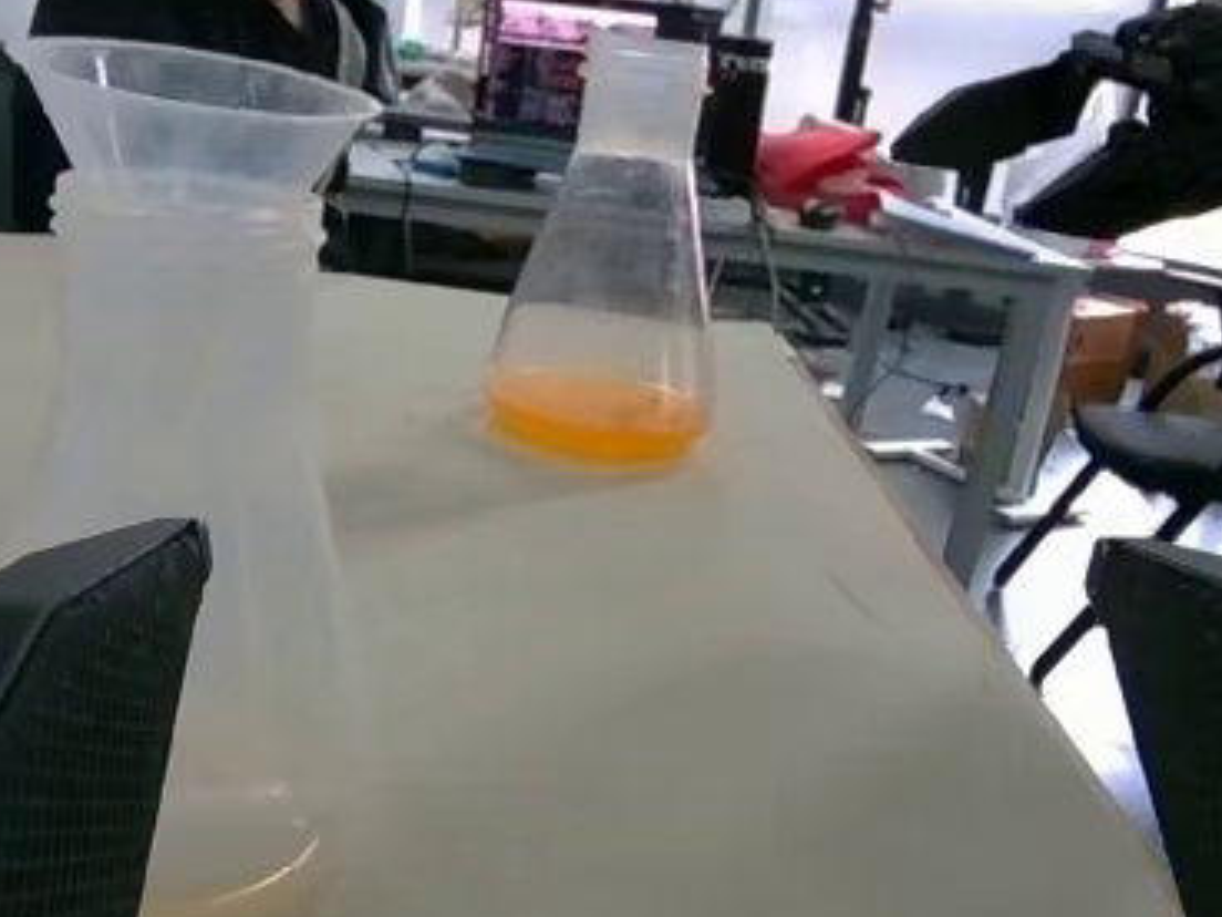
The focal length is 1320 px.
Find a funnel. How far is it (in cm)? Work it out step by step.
Position in the image: (134, 104)
Edges: (40, 101), (358, 128)
Size in pixels = sqrt((358 - 40)^2 + (128 - 101)^2) = 319 px
True size ≈ 4.5 cm
Distance from the camera = focal length * true size / size in pixels = 1320 * 4.5 / 319 = 18.6 cm
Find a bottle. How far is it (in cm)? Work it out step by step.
Position in the image: (599, 377)
Edges: (597, 34), (597, 463)
Size in pixels = 463 - 34 = 429 px
True size ≈ 16.7 cm
Distance from the camera = focal length * true size / size in pixels = 1320 * 16.7 / 429 = 51.4 cm
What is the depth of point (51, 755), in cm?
7.2
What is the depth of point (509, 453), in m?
0.546
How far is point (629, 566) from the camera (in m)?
0.446
